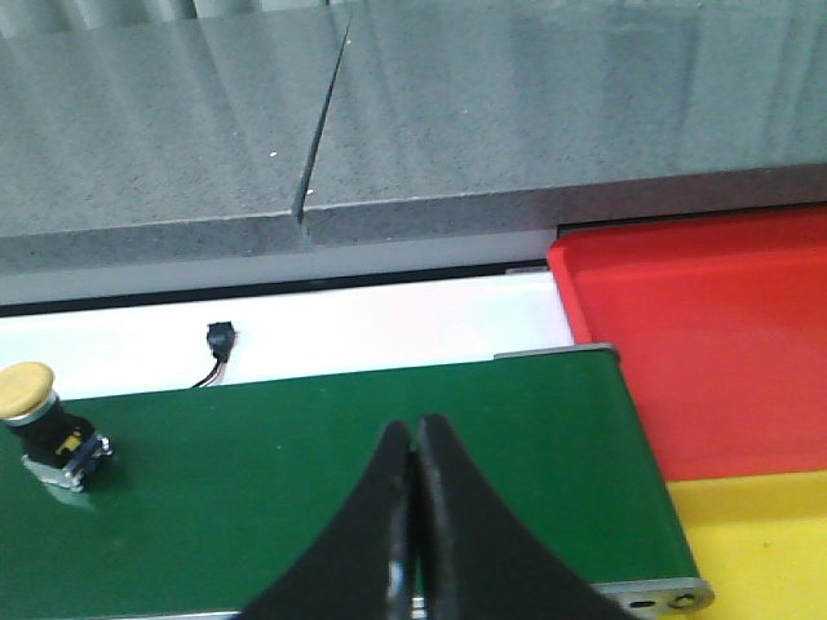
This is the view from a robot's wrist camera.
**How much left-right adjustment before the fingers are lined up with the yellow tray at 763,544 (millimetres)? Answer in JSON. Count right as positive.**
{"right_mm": 199}

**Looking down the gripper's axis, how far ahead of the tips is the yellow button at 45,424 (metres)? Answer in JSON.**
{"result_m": 0.195}

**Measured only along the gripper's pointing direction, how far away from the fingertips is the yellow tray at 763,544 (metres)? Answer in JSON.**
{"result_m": 0.200}

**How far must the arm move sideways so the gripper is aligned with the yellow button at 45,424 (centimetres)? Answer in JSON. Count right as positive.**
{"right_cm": -19.7}

